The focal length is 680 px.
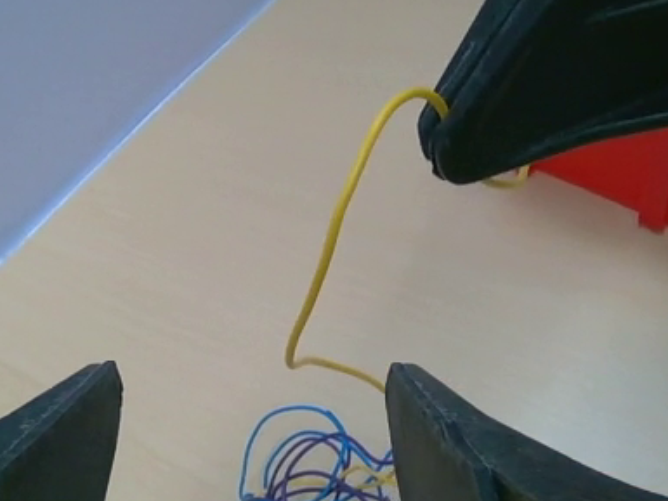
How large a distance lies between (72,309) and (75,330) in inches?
0.81

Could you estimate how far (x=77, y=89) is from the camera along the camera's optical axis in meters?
0.537

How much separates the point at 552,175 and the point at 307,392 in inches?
8.37

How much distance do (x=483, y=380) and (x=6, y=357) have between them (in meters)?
0.307

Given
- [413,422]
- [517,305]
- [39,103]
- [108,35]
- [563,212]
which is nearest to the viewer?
[413,422]

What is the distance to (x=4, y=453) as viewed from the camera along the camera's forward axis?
0.292 feet

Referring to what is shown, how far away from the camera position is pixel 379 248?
435 millimetres

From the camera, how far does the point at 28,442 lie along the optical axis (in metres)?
0.094

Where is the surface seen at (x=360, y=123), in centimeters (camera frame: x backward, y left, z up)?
(-52.9, -1.9, 9.6)

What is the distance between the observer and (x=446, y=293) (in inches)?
15.76

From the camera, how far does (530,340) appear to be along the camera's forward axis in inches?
14.48

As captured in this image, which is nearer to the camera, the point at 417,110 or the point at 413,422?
the point at 413,422

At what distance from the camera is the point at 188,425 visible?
370mm

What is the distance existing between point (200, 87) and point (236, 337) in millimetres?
296

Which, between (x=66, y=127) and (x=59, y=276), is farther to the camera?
(x=66, y=127)

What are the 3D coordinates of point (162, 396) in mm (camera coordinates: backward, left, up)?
(-387, 101, -86)

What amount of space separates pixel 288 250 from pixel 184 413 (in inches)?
5.14

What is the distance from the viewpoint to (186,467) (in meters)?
0.352

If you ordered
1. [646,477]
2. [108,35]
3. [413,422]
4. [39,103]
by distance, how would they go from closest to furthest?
1. [413,422]
2. [646,477]
3. [39,103]
4. [108,35]

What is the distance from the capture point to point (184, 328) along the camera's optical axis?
42.1 centimetres

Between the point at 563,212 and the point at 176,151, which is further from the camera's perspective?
the point at 176,151

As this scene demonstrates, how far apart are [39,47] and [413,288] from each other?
1.086ft

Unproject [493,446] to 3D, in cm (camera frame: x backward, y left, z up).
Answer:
(-9.5, -2.2, -2.7)
